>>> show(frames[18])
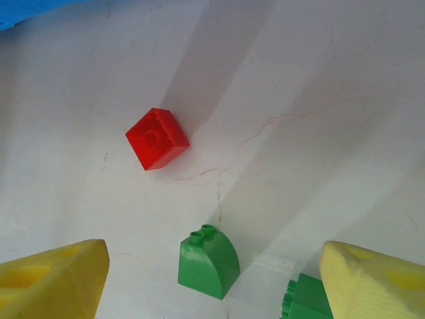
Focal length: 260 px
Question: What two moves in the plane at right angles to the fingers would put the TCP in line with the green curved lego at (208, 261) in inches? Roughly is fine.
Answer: Left by 0 in, down by 2 in

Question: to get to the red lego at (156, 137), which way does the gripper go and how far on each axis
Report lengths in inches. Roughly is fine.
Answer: Left by 2 in, up by 0 in, forward by 4 in

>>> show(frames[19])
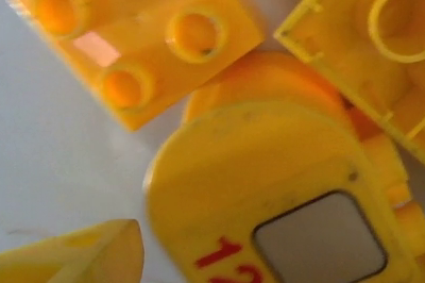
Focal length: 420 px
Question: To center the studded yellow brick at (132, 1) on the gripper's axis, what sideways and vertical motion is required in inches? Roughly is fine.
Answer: Left by 1 in, up by 2 in

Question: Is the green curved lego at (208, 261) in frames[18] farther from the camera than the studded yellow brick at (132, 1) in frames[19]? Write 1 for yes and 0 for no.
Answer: 1

